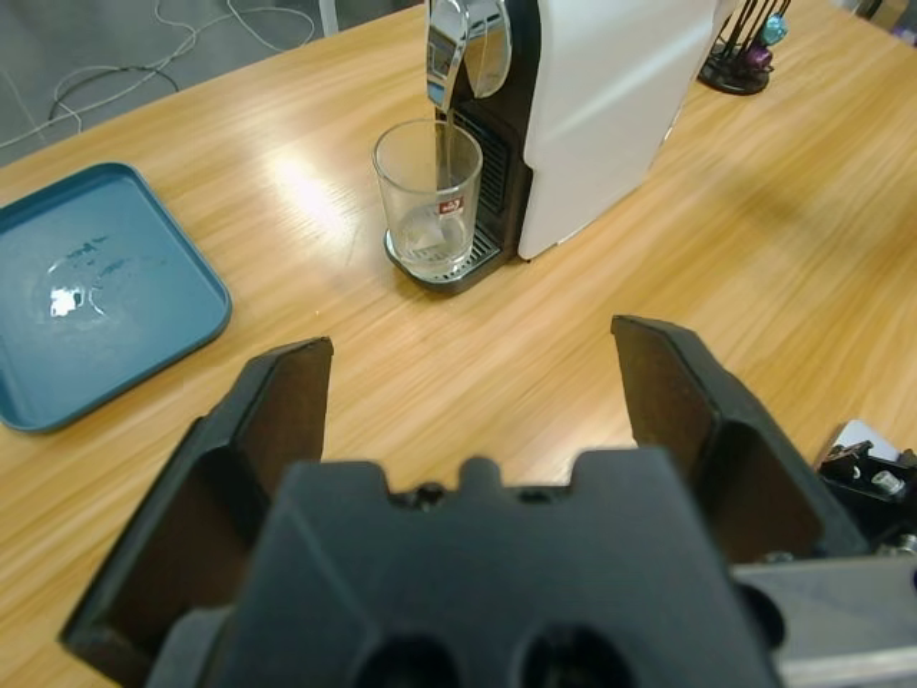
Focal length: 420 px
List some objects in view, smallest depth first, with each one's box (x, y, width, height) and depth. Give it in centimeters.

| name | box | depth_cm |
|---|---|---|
| white coffee machine | [411, 0, 324, 292] | 26.2 |
| clear glass cup | [373, 120, 110, 158] | 31.7 |
| blue tray | [0, 163, 231, 268] | 34.1 |
| black capsule holder | [698, 0, 93, 95] | 52.4 |

